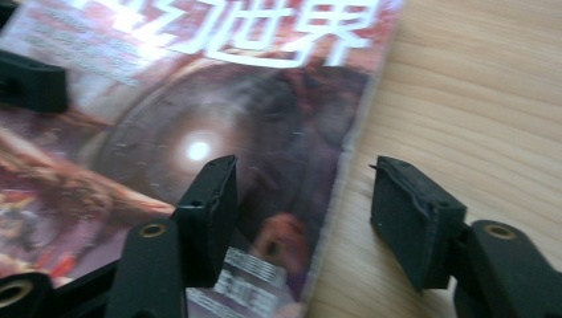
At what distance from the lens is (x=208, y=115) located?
0.13 metres

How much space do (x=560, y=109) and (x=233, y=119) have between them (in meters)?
0.13

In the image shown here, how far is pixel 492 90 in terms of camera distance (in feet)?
0.41

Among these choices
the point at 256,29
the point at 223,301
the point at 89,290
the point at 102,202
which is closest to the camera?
the point at 89,290

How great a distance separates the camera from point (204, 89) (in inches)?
5.51

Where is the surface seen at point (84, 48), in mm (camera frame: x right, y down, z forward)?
(-113, -64, 164)

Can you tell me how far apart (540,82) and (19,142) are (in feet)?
0.82

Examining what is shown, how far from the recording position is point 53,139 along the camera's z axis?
0.14m

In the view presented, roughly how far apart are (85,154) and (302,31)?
123 mm

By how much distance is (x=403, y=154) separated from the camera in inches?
4.76

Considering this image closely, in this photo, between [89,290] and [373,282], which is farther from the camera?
[373,282]

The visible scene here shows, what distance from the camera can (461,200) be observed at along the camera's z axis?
10.9cm

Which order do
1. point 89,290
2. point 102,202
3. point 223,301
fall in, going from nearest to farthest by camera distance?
point 89,290 → point 223,301 → point 102,202

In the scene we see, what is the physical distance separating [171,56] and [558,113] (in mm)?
178

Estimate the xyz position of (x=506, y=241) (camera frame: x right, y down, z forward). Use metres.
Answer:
(0.048, 0.018, 0.060)

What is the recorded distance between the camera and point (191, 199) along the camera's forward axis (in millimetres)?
71

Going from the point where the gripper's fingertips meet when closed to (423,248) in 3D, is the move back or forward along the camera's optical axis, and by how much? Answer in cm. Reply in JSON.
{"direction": "back", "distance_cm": 4.4}

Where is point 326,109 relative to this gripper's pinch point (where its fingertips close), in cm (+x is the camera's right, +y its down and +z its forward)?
(1.1, -2.7, 0.9)

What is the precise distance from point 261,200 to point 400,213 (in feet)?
0.14

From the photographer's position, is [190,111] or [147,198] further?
[190,111]

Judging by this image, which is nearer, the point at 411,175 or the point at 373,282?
the point at 411,175

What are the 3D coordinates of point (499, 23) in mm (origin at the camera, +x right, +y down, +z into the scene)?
(104, -64, 136)

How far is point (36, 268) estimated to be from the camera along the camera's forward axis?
0.11 m

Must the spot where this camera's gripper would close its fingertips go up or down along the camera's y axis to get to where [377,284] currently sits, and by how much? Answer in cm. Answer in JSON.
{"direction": "down", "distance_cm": 3.9}

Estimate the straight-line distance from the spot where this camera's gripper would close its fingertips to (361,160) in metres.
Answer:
0.03

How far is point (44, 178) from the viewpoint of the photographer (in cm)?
13.6

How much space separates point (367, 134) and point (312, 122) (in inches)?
1.30
